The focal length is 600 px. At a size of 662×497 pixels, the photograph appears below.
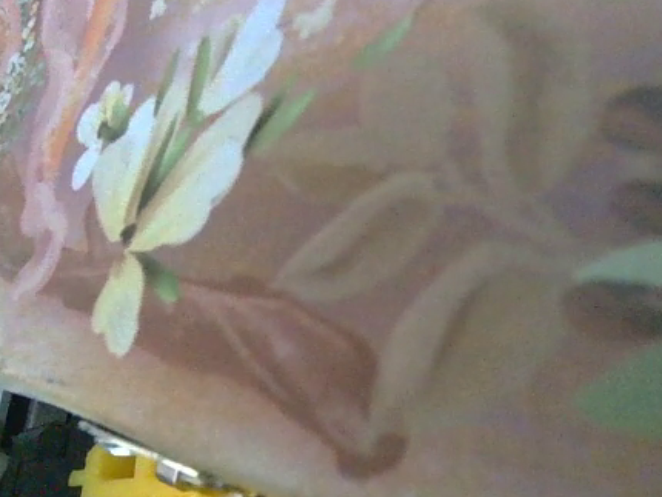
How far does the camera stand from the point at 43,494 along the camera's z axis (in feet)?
0.476

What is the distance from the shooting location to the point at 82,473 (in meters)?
0.144

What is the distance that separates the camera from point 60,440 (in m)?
0.148

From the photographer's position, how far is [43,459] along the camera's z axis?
15.0 cm

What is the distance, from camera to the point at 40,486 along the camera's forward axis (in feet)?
0.481
